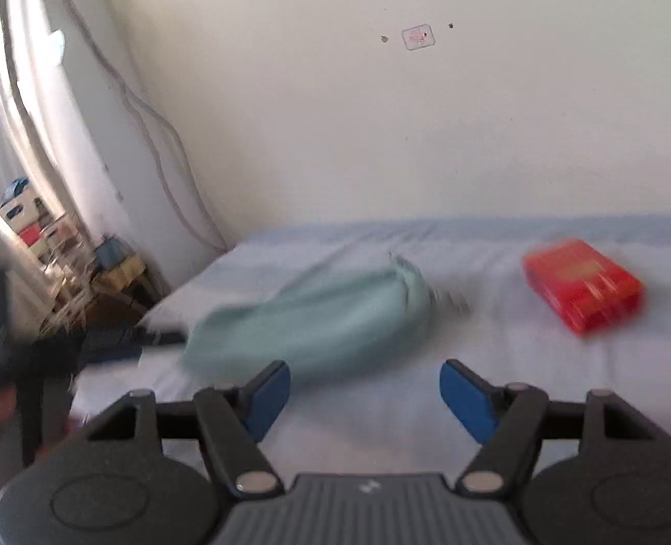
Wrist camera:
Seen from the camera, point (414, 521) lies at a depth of 1.8 inches.
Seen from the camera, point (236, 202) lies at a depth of 27.7 inches.
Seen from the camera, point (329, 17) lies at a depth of 15.1 inches.
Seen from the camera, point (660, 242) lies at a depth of 9.0 inches.
